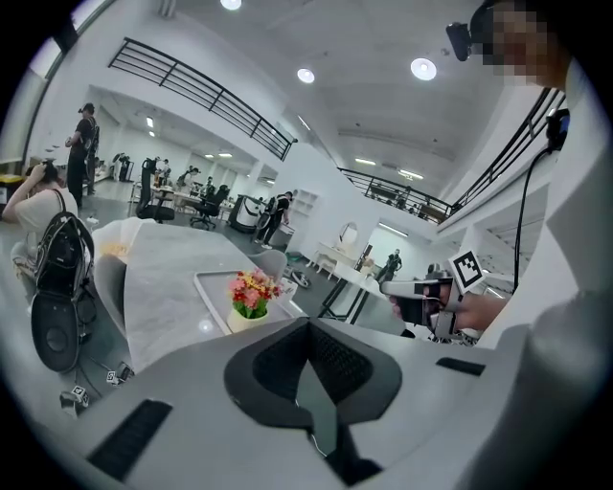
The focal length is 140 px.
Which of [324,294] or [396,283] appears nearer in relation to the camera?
[396,283]

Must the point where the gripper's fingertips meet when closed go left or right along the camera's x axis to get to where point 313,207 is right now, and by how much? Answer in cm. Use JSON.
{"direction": "right", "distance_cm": 20.0}

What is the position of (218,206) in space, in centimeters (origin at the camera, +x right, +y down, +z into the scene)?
(-206.3, -97.0, 305.5)

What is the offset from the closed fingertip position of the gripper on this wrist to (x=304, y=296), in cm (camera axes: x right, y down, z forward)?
(-4.1, 76.4, 221.4)

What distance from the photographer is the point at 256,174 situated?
13.867ft

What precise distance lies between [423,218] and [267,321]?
5.435m

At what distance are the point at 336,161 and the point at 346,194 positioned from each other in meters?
4.106

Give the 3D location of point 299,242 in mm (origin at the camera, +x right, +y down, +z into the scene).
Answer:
(-186, -123, 3953)

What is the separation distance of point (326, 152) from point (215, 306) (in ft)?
24.351

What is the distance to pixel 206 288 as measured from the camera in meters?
0.484

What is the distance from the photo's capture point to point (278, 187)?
177.72 inches

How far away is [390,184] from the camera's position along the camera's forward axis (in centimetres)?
444.6

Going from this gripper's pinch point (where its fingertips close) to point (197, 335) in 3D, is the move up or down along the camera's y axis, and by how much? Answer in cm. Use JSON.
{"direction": "down", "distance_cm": 19.7}

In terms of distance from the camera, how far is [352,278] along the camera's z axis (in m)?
1.660

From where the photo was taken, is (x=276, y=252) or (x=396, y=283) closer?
(x=396, y=283)

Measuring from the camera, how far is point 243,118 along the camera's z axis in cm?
306.1

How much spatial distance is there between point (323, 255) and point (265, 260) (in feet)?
8.292

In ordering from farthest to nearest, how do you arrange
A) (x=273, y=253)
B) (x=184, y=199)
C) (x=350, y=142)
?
(x=350, y=142) > (x=184, y=199) > (x=273, y=253)

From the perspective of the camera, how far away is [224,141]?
315.5 centimetres

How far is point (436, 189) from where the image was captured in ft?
16.909

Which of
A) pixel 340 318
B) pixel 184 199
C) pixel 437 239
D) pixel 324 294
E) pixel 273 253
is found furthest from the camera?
pixel 437 239

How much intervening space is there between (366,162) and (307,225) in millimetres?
5257

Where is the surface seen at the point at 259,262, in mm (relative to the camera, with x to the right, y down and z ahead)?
(-426, 142, 1271)

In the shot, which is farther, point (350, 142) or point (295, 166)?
point (350, 142)

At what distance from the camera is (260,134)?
381.2 cm

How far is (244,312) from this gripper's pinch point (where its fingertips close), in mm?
361

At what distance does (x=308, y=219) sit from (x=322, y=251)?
38.73 inches
